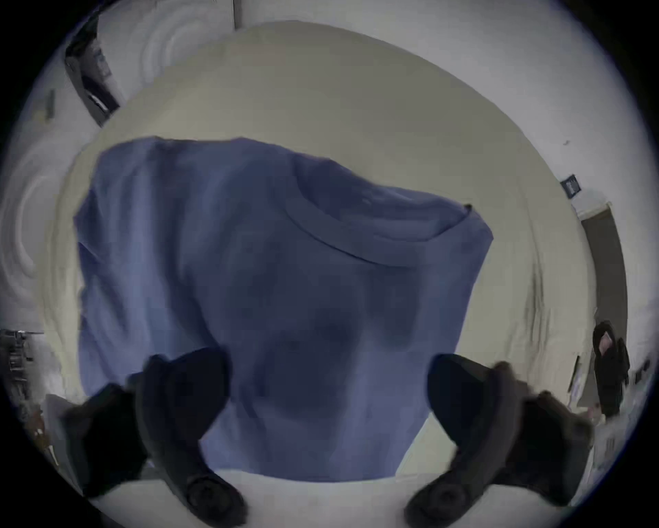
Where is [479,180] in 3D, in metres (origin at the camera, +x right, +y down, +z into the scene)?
(0.199, -0.112, 0.193)

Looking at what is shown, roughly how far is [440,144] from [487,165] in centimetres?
10.4

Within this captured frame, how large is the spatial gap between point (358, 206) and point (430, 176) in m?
0.106

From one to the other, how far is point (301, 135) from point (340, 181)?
7.4 centimetres

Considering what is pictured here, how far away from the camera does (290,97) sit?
0.550ft

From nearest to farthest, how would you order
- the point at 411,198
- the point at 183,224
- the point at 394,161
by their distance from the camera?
the point at 183,224 < the point at 411,198 < the point at 394,161

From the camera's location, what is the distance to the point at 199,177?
11.8cm

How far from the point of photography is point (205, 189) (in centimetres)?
11.7

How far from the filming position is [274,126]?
15.4 cm

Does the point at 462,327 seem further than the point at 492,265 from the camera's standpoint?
No

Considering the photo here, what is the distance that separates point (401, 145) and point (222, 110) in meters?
0.204

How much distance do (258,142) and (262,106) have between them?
0.256ft

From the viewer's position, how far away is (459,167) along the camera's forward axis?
0.189 m

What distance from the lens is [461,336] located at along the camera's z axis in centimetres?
14.1

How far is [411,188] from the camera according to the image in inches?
6.41

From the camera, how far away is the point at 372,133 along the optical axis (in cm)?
17.2

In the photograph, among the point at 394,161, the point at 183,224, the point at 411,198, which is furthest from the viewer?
the point at 394,161

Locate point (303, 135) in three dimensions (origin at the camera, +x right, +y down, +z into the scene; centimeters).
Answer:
(-2.5, -12.2, 15.7)

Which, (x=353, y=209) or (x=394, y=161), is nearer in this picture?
(x=353, y=209)

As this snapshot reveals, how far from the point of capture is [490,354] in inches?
5.98

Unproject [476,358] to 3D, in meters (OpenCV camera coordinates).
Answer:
(0.150, 0.096, 0.147)

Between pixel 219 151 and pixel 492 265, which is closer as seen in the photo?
pixel 219 151

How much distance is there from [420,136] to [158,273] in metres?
0.294
